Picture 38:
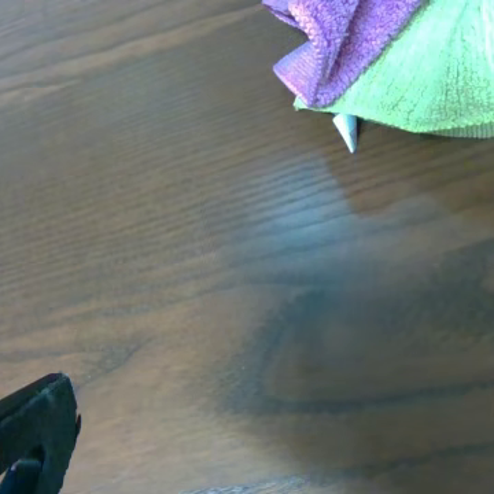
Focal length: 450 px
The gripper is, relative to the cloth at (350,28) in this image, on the left.
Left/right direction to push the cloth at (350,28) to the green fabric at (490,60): right.
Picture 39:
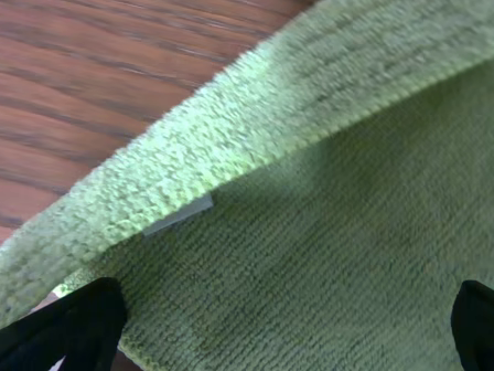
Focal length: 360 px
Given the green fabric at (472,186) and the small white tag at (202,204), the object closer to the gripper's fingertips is the small white tag.
